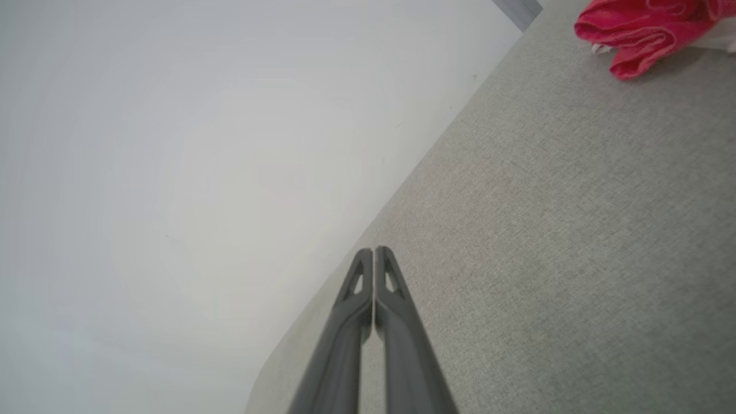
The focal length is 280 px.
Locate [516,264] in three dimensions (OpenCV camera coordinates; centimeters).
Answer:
(10.0, 3.8, 18.9)

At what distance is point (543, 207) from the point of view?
0.190m

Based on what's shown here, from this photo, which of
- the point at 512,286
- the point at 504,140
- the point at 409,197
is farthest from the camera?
the point at 409,197

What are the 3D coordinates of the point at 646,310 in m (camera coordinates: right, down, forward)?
(0.127, 0.047, 0.123)

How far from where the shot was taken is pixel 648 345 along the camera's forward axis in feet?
0.387

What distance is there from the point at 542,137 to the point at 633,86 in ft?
0.202

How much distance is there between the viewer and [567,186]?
0.597 ft

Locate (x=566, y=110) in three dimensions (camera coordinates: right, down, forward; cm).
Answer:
(15.4, -7.5, 21.5)

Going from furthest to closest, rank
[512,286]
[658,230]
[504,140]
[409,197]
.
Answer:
[409,197] > [504,140] > [512,286] > [658,230]

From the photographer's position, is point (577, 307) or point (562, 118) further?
point (562, 118)

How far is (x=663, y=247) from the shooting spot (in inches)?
4.99

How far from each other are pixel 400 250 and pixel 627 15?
10.31 inches

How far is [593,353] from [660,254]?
2.23 inches

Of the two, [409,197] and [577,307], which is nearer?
[577,307]

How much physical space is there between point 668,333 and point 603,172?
0.092 metres

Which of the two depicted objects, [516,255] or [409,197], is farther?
[409,197]

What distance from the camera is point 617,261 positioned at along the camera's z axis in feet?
0.462

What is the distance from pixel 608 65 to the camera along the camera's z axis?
19.8 cm

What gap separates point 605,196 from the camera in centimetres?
15.9

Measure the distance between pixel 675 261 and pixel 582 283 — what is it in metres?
0.040

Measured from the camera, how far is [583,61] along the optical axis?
223 millimetres

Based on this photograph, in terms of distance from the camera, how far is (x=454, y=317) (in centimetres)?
21.2

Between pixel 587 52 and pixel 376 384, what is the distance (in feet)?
1.094
